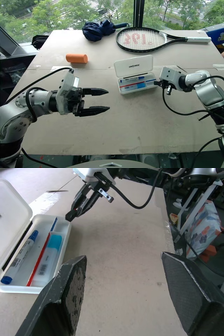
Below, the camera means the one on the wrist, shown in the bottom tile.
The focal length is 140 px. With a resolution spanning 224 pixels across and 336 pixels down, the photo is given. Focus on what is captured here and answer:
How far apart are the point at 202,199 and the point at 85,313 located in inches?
54.76

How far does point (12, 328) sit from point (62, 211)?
0.946ft

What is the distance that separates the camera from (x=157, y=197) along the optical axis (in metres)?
0.544

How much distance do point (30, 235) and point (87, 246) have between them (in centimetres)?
12.1

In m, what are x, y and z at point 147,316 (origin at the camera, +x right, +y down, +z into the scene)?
(0.054, 0.099, 0.211)

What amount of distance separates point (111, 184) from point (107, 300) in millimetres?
210

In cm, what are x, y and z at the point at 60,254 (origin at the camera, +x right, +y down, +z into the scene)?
(-9.5, 0.5, 25.4)

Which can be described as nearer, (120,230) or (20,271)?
(20,271)

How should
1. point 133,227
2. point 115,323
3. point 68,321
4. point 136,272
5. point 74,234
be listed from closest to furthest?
point 68,321 → point 115,323 → point 136,272 → point 74,234 → point 133,227

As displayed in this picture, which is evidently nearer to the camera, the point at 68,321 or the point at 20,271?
the point at 68,321

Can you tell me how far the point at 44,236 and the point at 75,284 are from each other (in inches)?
10.08

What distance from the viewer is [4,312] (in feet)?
0.604

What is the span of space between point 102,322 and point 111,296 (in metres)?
0.043

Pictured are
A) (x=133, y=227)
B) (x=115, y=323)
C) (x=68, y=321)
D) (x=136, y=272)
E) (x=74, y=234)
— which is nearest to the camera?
(x=68, y=321)

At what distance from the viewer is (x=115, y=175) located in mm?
270

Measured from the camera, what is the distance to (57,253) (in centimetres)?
26.2

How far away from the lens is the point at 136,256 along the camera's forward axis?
0.979ft

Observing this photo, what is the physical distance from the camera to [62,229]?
1.009 feet

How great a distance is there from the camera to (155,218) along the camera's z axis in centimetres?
42.4

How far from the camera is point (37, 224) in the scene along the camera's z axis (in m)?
0.313

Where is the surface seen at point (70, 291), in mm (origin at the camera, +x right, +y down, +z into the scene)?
(-20, 18, 66)

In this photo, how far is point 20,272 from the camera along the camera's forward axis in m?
0.224

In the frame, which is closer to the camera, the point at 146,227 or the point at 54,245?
the point at 54,245
